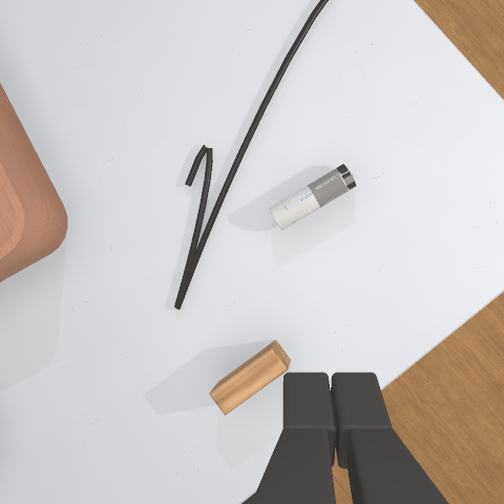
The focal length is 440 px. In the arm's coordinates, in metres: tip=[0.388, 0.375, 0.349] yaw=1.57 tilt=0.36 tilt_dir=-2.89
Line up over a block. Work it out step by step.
Block: pixel (250, 377)
Going straight down, the gripper lands at: (327, 280)
Offset right in the picture: about -0.060 m
Offset up in the picture: about -0.073 m
Picture right, in the arm's axes = (cos(yaw), sin(yaw)) = (cos(1.57), sin(1.57)) = (0.001, 1.000)
Picture up, in the arm's axes = (-sin(yaw), cos(yaw)) = (-1.000, 0.001)
Move = offset right * picture right + offset up * picture up = -0.060 * (0.001, 1.000) + (-0.073) * (-1.000, 0.001) = (0.073, -0.060) m
Goal = tip + move = (0.388, 0.375) + (0.073, -0.060) = (0.461, 0.315) m
Length of the move = sqrt(0.073^2 + (-0.060)^2) = 0.094 m
Lined up before the move (within 0.02 m)? 0.094 >= 0.02, so no
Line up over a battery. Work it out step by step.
Battery: pixel (313, 196)
Going straight down, the gripper lands at: (327, 280)
Offset right in the picture: about -0.011 m
Offset up in the picture: about 0.069 m
Picture right, in the arm's axes = (cos(yaw), sin(yaw)) = (cos(1.57), sin(1.57)) = (0.001, 1.000)
Picture up, in the arm's axes = (-sin(yaw), cos(yaw)) = (-1.000, 0.001)
Move = offset right * picture right + offset up * picture up = -0.011 * (0.001, 1.000) + 0.069 * (-1.000, 0.001) = (-0.069, -0.011) m
Goal = tip + move = (0.388, 0.375) + (-0.069, -0.011) = (0.319, 0.364) m
Length of the move = sqrt((-0.069)^2 + (-0.011)^2) = 0.070 m
Lined up before the move (within 0.02 m)? 0.070 >= 0.02, so no
